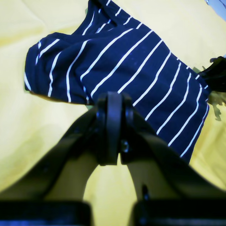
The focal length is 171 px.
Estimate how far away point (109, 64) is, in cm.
27.6
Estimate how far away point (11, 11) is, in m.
0.26
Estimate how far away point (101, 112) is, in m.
0.10
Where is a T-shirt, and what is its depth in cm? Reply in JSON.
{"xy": [126, 72], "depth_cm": 28.8}
